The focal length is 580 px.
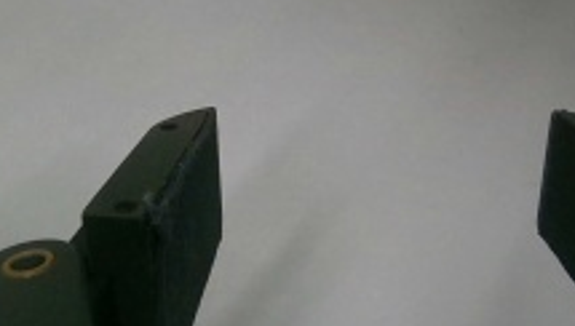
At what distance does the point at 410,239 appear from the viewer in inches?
6.77

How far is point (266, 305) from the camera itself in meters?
0.153

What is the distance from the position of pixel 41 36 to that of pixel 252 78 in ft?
0.213

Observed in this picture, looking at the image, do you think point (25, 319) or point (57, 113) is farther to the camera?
point (57, 113)

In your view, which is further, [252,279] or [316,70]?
[316,70]

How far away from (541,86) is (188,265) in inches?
6.94

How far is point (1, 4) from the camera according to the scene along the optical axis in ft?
0.598

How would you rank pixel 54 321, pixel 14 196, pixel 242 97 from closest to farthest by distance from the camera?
pixel 54 321, pixel 14 196, pixel 242 97

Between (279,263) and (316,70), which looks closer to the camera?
(279,263)

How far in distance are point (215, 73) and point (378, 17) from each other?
68 millimetres

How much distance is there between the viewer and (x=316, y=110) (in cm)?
18.7

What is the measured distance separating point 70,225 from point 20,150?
0.086ft

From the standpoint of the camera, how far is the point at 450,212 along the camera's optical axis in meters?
0.179

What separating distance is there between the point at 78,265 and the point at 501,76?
0.183 metres

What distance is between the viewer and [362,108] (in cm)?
19.2

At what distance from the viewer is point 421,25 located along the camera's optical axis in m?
0.217

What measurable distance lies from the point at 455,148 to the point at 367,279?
2.30 inches

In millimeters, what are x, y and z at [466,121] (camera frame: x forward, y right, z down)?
(199, 63, -14)

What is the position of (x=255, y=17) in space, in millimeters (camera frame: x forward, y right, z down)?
(201, -11, -51)

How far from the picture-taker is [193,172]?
0.290 feet

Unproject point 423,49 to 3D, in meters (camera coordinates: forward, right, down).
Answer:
(0.211, 0.051, -0.042)

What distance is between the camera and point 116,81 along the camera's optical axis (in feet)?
0.582

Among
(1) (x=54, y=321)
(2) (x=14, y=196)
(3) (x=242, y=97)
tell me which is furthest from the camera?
(3) (x=242, y=97)
